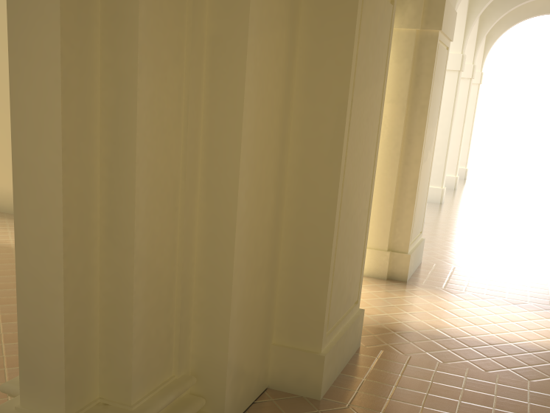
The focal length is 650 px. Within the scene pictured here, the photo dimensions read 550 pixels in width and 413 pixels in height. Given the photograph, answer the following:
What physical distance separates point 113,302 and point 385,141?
20.4 feet

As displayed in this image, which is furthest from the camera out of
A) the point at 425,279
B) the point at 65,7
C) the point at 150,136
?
the point at 425,279

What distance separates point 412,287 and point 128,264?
244 inches

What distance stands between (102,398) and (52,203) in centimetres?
139

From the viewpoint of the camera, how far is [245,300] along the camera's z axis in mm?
4915

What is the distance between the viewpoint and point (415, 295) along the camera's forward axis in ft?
29.6

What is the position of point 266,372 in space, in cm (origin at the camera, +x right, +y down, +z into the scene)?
(-8, 147, 561)

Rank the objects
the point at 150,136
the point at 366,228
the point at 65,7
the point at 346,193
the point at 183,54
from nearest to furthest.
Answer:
the point at 65,7, the point at 150,136, the point at 183,54, the point at 346,193, the point at 366,228

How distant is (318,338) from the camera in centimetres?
552

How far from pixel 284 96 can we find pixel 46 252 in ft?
7.40

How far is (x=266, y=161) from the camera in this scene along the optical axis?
495 cm

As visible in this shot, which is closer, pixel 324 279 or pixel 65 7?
pixel 65 7

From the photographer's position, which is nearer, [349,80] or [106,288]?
[106,288]

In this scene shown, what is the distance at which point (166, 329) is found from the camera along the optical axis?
448cm

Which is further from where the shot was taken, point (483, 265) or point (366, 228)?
point (483, 265)

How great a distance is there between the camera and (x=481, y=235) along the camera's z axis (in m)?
14.0

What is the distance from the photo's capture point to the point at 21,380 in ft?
13.1

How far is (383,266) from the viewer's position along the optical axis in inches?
382

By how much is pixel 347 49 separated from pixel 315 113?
531 millimetres

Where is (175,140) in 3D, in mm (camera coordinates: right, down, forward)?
(-649, -425, 4310)

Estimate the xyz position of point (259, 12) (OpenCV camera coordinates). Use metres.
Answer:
(-0.10, -1.28, 4.48)

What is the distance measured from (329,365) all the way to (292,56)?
2637 millimetres

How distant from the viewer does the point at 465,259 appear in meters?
11.5
